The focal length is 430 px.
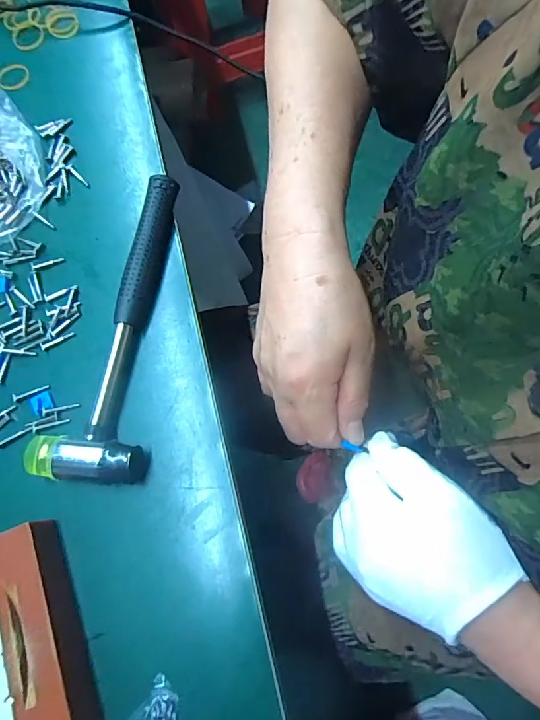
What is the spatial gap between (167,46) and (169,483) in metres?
1.292

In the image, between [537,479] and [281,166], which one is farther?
[281,166]

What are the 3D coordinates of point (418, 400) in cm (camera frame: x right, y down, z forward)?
(11.9, 3.2, 34.6)

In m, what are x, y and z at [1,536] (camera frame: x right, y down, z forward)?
(-0.166, 0.109, 0.268)

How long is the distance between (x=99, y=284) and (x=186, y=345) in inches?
3.52

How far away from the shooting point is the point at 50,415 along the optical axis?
316 mm

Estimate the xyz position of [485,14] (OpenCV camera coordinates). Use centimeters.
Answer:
(9.1, -14.6, 18.3)

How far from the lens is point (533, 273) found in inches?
6.72

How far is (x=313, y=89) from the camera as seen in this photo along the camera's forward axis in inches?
10.69

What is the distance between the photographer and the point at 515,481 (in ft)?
0.730

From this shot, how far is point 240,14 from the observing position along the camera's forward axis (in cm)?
157.7

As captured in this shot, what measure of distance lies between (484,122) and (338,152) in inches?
4.03

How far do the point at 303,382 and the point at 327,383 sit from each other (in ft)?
0.047

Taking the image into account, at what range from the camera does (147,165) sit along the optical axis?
38.1 cm

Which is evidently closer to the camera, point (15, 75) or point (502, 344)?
point (502, 344)

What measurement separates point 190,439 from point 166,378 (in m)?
0.050

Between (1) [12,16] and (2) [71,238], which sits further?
(1) [12,16]

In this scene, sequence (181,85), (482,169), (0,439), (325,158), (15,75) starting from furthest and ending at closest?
(181,85), (15,75), (0,439), (325,158), (482,169)

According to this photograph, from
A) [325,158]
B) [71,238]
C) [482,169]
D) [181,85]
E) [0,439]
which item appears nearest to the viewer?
[482,169]

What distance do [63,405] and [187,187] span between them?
69.8cm

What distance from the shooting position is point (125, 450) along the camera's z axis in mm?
287

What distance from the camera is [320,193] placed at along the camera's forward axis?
0.262 metres

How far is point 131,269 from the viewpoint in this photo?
33.1 cm
